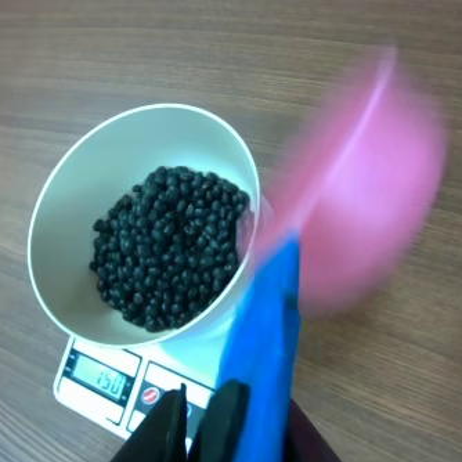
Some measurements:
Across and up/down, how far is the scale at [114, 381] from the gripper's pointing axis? left 0.090 m, down 0.169 m
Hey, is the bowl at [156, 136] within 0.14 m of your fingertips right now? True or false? false
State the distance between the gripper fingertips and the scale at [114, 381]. 0.280 m
